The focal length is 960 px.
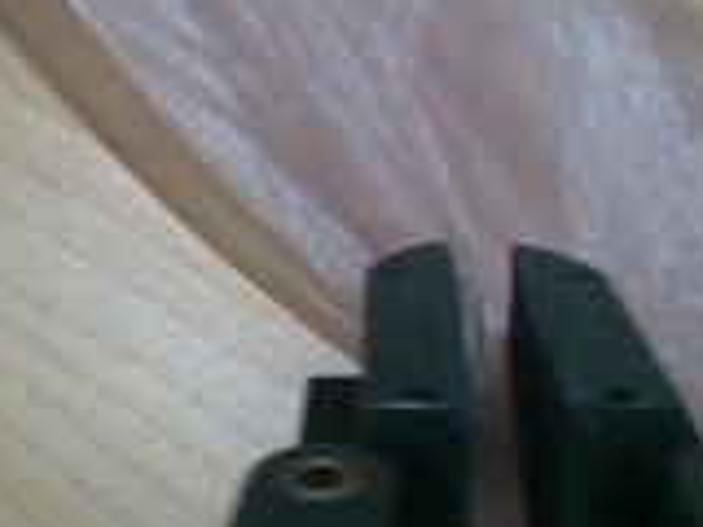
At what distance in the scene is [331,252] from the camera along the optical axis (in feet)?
0.35

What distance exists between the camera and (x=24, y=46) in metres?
0.14

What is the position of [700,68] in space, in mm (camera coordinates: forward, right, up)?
(128, 48, 27)

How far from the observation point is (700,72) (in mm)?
127

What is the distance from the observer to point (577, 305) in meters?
0.09

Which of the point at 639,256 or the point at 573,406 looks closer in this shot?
the point at 573,406

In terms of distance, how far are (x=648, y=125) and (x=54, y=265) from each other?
0.255 feet

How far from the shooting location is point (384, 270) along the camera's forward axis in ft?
0.32

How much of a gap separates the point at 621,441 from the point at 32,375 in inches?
2.88

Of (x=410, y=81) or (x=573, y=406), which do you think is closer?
(x=573, y=406)

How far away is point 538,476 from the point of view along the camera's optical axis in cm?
8.6

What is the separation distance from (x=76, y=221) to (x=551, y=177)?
2.44 inches

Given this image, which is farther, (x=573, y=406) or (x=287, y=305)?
(x=287, y=305)

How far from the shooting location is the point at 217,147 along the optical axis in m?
0.12

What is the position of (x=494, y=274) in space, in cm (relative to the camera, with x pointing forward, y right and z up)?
(10.7, 1.6, -0.1)

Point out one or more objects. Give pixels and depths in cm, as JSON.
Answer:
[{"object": "pink plastic bag", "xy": [498, 72], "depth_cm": 12.6}]

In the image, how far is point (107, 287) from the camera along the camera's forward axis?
122 mm
